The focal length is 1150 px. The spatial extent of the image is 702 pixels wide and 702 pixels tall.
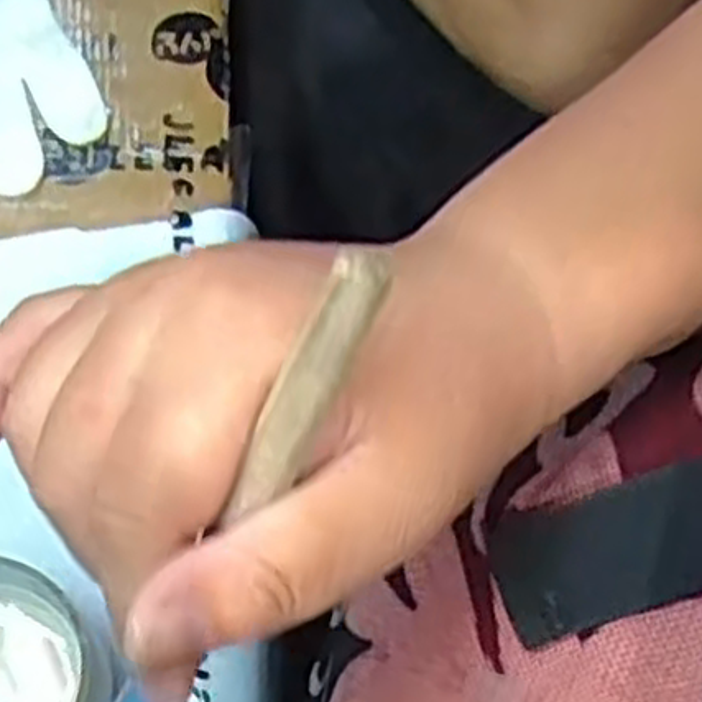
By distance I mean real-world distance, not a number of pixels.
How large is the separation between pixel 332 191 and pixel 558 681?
1.603ft

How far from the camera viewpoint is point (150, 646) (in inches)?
7.64

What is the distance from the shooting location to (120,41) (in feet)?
1.779

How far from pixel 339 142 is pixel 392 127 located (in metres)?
0.034

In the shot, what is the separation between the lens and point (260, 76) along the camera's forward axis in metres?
0.705

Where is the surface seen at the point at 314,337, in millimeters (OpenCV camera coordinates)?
(-6, -2, 200)

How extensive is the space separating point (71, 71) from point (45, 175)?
51mm

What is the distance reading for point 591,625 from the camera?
25.8 centimetres

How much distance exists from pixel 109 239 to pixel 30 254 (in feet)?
0.114

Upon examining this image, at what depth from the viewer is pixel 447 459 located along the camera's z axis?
0.229 m

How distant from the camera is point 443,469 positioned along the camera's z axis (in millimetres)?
228

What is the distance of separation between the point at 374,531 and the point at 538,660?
0.070 metres

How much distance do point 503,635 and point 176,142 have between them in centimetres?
32.1

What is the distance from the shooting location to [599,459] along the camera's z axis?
0.952ft

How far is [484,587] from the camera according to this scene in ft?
0.940

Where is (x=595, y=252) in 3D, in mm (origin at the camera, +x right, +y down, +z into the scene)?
(53, -21, 265)

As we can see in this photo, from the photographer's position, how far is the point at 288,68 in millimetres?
707

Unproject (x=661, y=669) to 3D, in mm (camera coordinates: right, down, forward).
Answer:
(67, 69, 247)

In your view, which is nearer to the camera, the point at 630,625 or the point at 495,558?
the point at 630,625
